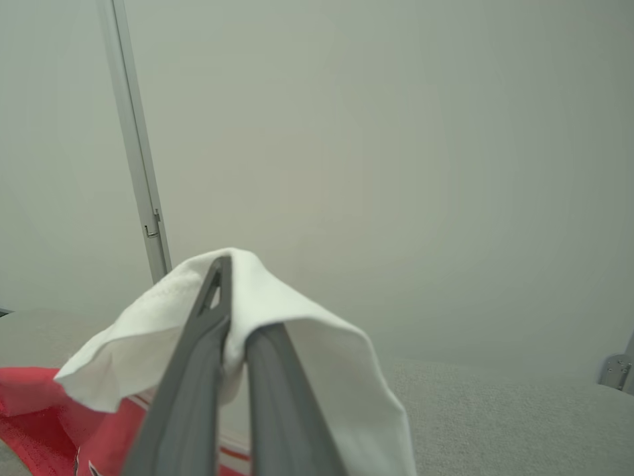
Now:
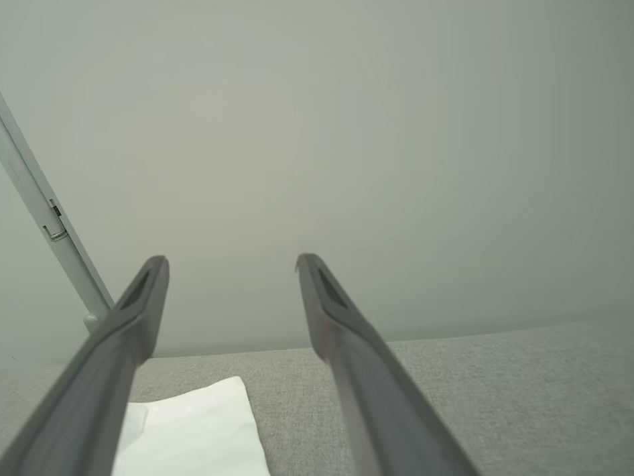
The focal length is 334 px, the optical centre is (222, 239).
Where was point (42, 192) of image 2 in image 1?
[151, 202]
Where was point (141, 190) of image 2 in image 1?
[222, 217]
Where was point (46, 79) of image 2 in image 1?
[179, 133]
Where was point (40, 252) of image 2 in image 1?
[135, 242]
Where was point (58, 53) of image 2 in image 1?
[193, 120]
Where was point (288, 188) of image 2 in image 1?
[323, 239]
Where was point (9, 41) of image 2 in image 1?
[162, 105]
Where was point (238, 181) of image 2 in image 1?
[290, 227]
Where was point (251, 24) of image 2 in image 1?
[322, 136]
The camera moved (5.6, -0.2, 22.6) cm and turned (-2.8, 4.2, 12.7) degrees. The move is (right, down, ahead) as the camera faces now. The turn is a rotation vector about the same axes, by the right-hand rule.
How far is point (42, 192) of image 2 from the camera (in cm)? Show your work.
Match in image 1: (151, 202)
Lens distortion: small
With the camera's turn undone = (151, 202) rotated by (2.8, -4.2, -12.7) degrees = (116, 204)
Parallax in x = 116 - 42 = 74 px
Pixels from centre = 116 - 222 = -106 px
Depth = (focal length * move right - pixels from centre * move ahead) / parallax = (334 * 5.6 - (-106) * 22.6) / 74 = (1870.4 - (-2395.6)) / 74 = 4266 / 74 = 57.6 cm
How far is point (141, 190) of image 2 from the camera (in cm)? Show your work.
Match in image 1: (222, 217)
Lens distortion: small
With the camera's turn undone = (222, 217) rotated by (2.8, -4.2, -12.7) degrees = (191, 204)
Parallax in x = 191 - 141 = 50 px
Pixels from centre = 191 - 222 = -31 px
Depth = (focal length * move right - pixels from centre * move ahead) / parallax = (334 * 5.6 - (-31) * 22.6) / 50 = (1870.4 - (-700.6)) / 50 = 2571 / 50 = 51.4 cm
